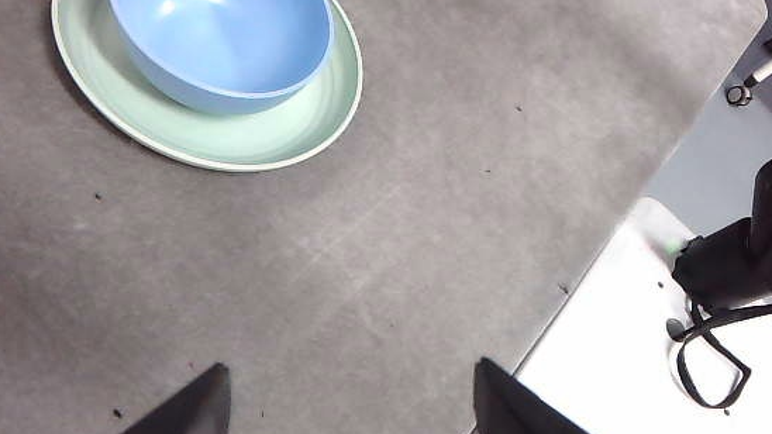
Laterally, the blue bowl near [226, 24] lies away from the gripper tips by 8.9 cm left.
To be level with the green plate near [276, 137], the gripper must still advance 31.4 cm.
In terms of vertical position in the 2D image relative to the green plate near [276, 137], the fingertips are further down.
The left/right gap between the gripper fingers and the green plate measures 5.3 cm left.
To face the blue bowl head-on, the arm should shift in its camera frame up.
